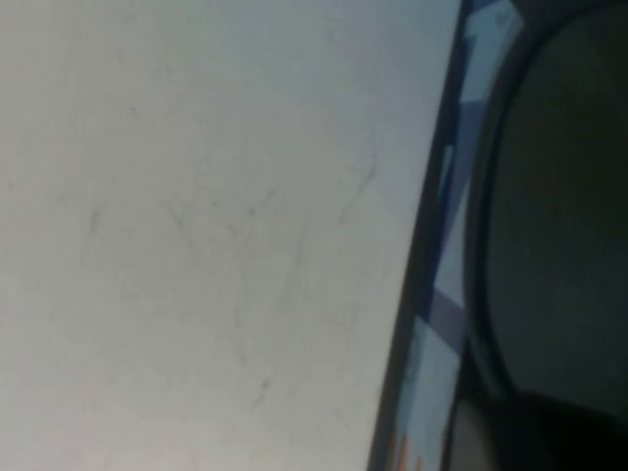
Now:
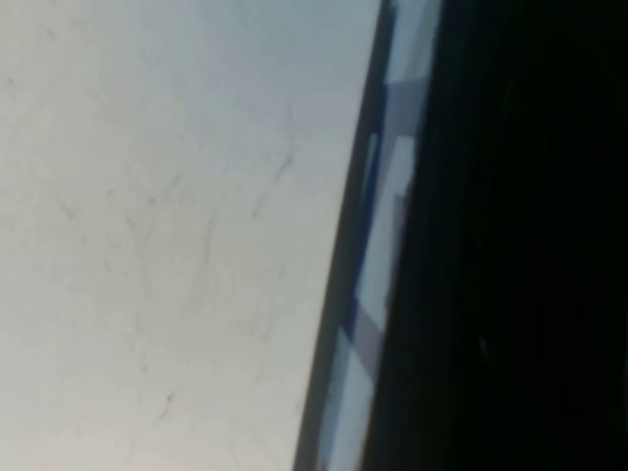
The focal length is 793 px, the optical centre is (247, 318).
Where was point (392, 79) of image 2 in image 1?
[466, 100]
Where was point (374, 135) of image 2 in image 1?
[449, 147]
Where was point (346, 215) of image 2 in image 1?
[425, 219]
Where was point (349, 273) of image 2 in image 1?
[428, 270]
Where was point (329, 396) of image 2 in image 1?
[409, 381]
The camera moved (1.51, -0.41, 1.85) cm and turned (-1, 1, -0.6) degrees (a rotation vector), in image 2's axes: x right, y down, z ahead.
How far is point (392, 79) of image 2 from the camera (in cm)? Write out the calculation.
Match in image 1: (466, 100)
Lens distortion: small
Corrected for the turn = (466, 100) rotated by (1, -1, 0.6) degrees = (455, 88)
Parallax in x = 455 - 392 = 63 px
Pixels from centre = 455 - 247 = 208 px
Depth = (focal length * move right - pixels from centre * move ahead) / parallax = (793 * 1.51 - 208 * 1.85) / 63 = (1197.43 - 384.8) / 63 = 812.63 / 63 = 12.9 cm
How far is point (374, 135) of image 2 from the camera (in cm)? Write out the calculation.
Match in image 1: (449, 147)
Lens distortion: small
Corrected for the turn = (449, 147) rotated by (1, -1, 0.6) degrees = (437, 135)
Parallax in x = 437 - 374 = 63 px
Pixels from centre = 437 - 247 = 190 px
Depth = (focal length * move right - pixels from centre * move ahead) / parallax = (793 * 1.51 - 190 * 1.85) / 63 = (1197.43 - 351.5) / 63 = 845.93 / 63 = 13.4 cm
